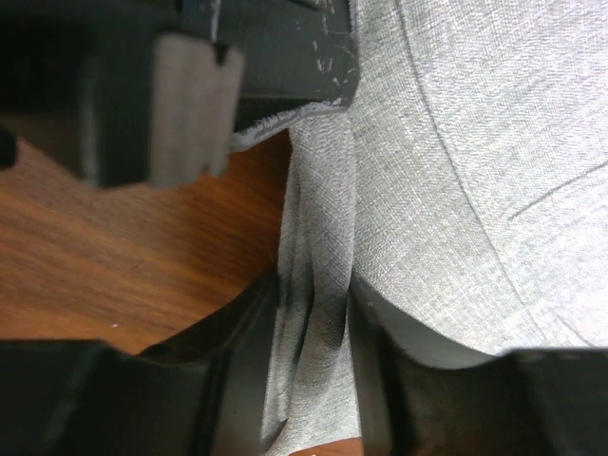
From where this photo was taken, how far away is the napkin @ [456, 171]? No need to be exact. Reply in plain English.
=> That's 14 cm.
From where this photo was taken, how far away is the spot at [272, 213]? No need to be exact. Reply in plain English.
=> That's 14 cm.
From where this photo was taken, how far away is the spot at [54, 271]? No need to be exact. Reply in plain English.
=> That's 13 cm.
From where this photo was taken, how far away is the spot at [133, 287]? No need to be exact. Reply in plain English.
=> That's 14 cm.
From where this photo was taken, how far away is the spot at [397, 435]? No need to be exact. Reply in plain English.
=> That's 7 cm.
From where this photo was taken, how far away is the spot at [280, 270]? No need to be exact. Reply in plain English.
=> That's 15 cm.
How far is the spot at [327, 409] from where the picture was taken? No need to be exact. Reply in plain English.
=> Roughly 18 cm from the viewpoint.
